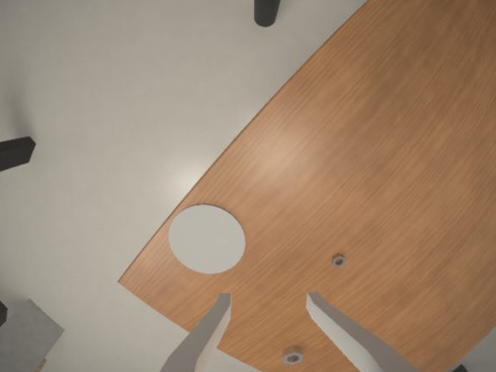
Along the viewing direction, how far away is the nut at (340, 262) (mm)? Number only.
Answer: 314
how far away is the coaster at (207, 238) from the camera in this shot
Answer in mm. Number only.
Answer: 306
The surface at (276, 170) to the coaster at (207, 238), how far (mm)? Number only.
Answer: 117
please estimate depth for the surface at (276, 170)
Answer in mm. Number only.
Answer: 286
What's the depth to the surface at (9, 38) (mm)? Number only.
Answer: 857
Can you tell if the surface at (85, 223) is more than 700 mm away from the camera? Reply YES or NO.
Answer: YES
